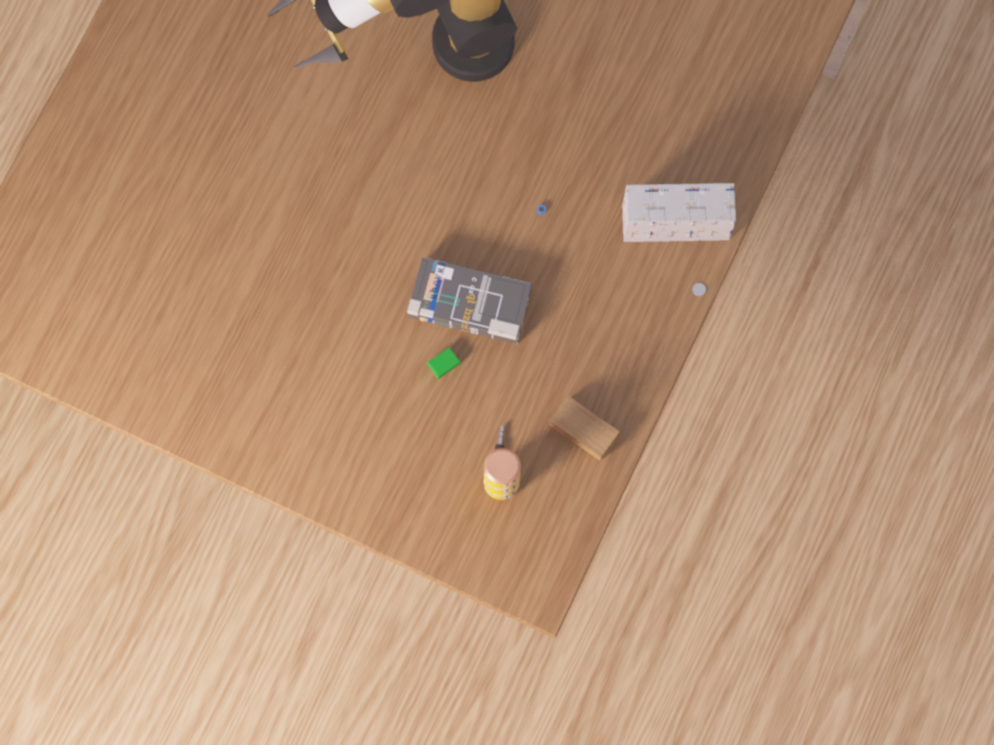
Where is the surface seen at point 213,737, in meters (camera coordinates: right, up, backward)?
(-0.511, -0.659, -4.130)

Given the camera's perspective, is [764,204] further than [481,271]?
Yes

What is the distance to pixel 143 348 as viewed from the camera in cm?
348.9

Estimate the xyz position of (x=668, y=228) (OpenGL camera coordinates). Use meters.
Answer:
(0.259, 0.219, -3.467)

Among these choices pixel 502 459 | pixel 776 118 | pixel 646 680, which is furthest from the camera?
pixel 646 680

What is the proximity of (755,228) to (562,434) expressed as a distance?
1049 millimetres

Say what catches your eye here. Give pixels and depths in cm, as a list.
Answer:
- block (443, 362): 346.8 cm

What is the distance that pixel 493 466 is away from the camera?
331.4 centimetres

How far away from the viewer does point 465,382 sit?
3.481 m

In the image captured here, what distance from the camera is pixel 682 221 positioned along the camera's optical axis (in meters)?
3.435

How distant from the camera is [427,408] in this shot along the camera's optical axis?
136.64 inches

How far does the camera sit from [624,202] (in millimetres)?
3491

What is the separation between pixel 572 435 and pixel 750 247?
104.5cm

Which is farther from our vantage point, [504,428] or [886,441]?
[886,441]

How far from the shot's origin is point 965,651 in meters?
4.175

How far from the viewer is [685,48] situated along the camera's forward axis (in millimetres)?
3609

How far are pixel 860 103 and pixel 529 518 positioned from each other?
1395 millimetres

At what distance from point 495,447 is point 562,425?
10.6cm
